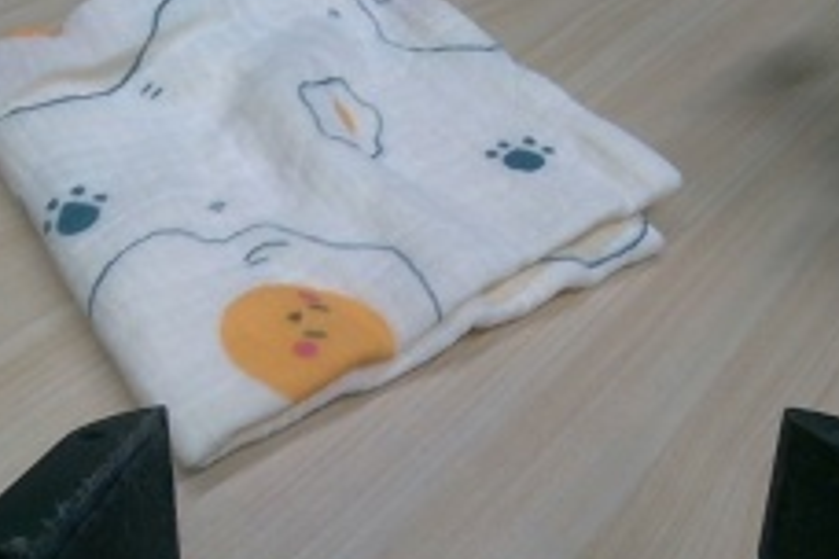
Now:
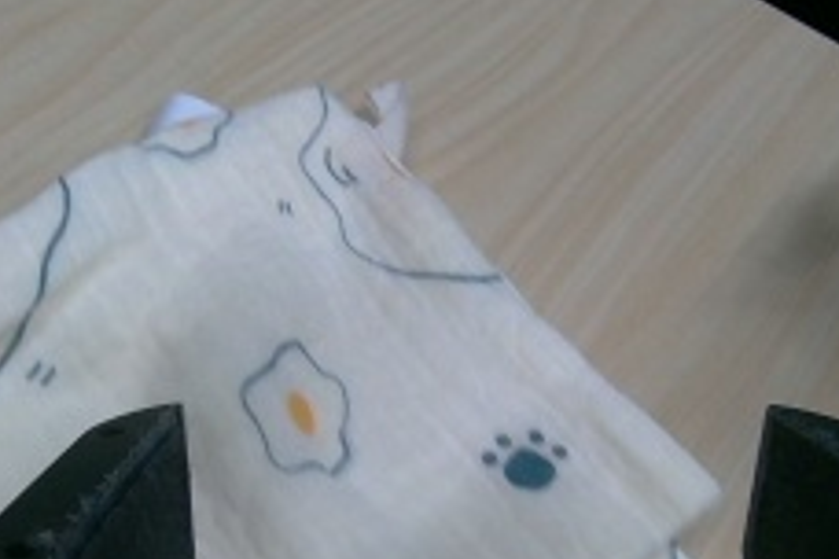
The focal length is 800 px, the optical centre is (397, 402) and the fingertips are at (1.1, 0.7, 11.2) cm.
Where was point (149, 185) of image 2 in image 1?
out of view
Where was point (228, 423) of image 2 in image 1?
[288, 107]
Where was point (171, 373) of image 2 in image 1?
[247, 88]
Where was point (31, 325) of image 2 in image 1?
[146, 56]
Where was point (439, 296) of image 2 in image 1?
[454, 61]
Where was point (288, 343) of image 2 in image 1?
[336, 78]
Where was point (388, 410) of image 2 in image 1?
[412, 126]
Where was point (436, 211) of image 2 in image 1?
[449, 10]
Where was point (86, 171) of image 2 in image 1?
out of view
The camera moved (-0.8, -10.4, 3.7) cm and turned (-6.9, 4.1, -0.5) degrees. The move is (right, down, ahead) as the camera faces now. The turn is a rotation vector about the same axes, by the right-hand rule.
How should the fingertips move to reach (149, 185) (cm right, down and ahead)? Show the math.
In image 1: out of view, so can't triangulate
Depth by eye ≈ 18.2 cm
Right of the camera = (x - centre x) × depth / focal length = (149 - 397) × 18.2 / 800 = -5.6 cm
Down from the camera = (y - centre y) × depth / focal length = (185 - 402) × 18.2 / 800 = -4.9 cm
Offset = (right, down, depth) - fingertips = (-5.6, -4.9, 18.2) - (1.1, 0.7, 11.2) = (-6.7, -5.6, 7.0) cm
Between the fingers? no
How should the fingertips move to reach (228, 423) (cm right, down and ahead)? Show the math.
In image 1: (288, 107)
Lens distortion: small
Corrected for the turn = (288, 107) rotated by (6.9, -4.1, 0.5) degrees = (224, -14)
Parallax in y = -14 - 423 = -437 px
Pixels from centre = -14 - 402 = -416 px
Depth = (focal length × move down - pixels from centre × move ahead) / parallax = (800 × (-10.4) - (-416) × 3.7) / (-437) = (-8320 - (-1539.2)) / (-437) = -6780.8 / (-437) = 15.5 cm
Right of the camera = (x - centre x) × depth / focal length = (228 - 397) × 15.5 / 800 = -3.3 cm
Down from the camera = (y - centre y) × depth / focal length = (423 - 402) × 15.5 / 800 = 0.4 cm
Offset = (right, down, depth) - fingertips = (-3.3, 0.4, 15.5) - (1.1, 0.7, 11.2) = (-4.4, -0.3, 4.3) cm
Between the fingers? no
